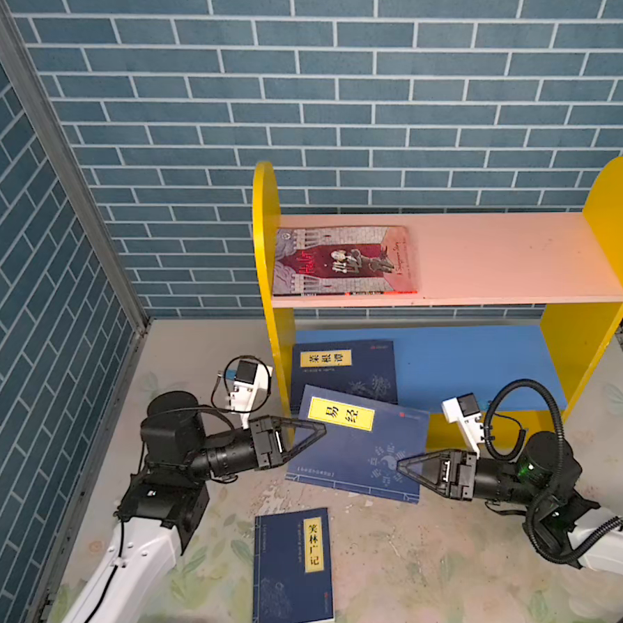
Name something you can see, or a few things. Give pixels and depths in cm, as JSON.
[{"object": "Hamlet picture book", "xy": [325, 260], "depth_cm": 73.8}]
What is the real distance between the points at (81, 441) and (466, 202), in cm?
91.8
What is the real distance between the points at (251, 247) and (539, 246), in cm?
43.1
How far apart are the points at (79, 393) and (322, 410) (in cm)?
60.4
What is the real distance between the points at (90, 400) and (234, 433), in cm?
58.3
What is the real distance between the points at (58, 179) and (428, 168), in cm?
70.4
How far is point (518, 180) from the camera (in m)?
1.01
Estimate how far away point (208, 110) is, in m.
0.91
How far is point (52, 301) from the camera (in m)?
0.94
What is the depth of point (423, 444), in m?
0.73
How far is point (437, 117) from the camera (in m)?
0.91
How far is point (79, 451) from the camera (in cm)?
102.1
